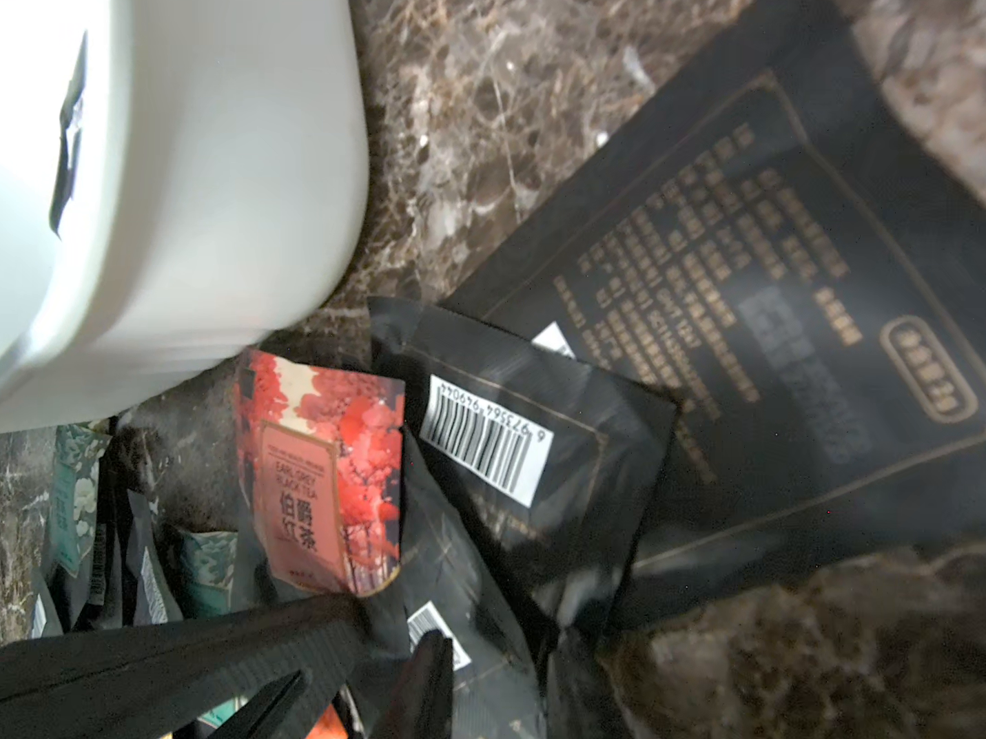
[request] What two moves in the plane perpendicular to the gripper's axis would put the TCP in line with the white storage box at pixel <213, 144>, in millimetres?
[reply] To center the white storage box at pixel <213, 144> on the tool axis, the gripper moves 52 millimetres left and 86 millimetres up.
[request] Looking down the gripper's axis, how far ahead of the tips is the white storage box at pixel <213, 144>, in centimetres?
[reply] 3.2 centimetres ahead.
